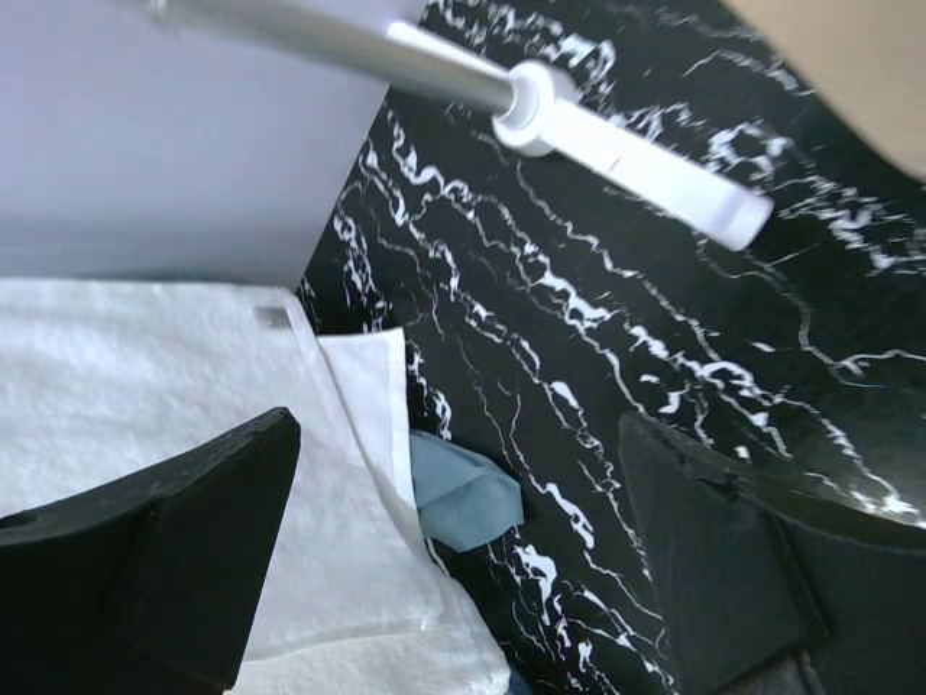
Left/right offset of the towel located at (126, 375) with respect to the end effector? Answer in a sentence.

The lateral offset of the towel located at (126, 375) from the gripper fingertips is 9.7 inches left.

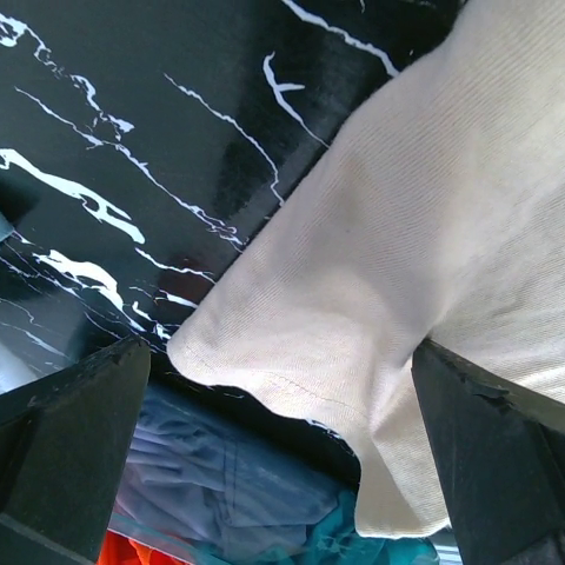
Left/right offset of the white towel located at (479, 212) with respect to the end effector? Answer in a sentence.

The lateral offset of the white towel located at (479, 212) from the gripper fingertips is 1.8 inches right.

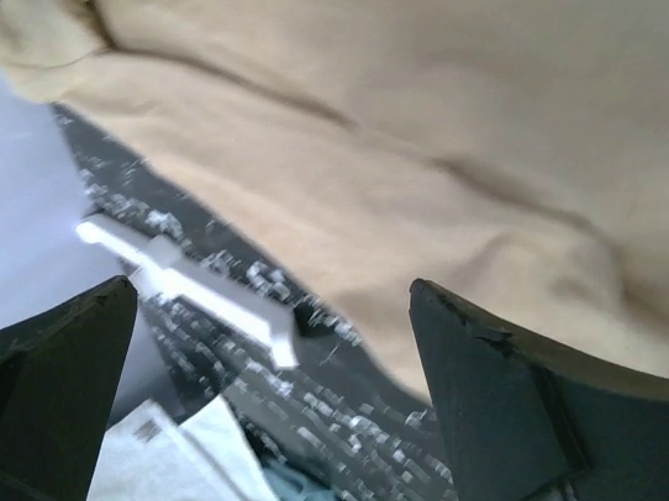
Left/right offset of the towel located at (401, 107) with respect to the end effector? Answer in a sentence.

The lateral offset of the towel located at (401, 107) from the gripper fingertips is 1.8 inches right.

